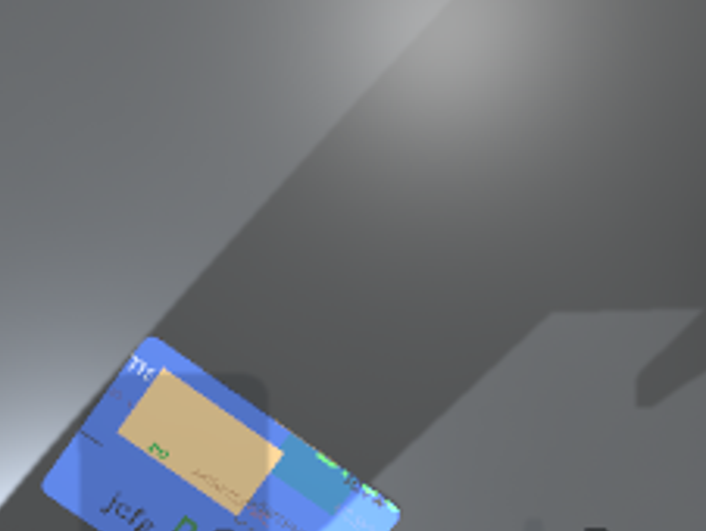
Relative to the camera, the card seen at (220, 473) sits at a depth of 0.19 meters.
The range from the camera to the surface at (626, 257) is 0.19 meters.
The z-distance from the camera to the surface at (566, 401) is 0.19 meters.
The distance from the camera to the surface at (173, 76) is 0.18 meters.
The depth of the surface at (129, 392) is 0.19 meters.
From where the picture was taken, the surface at (557, 326) is about 0.19 meters away.
As far as I can tell, the surface at (338, 307) is 0.19 meters from the camera.
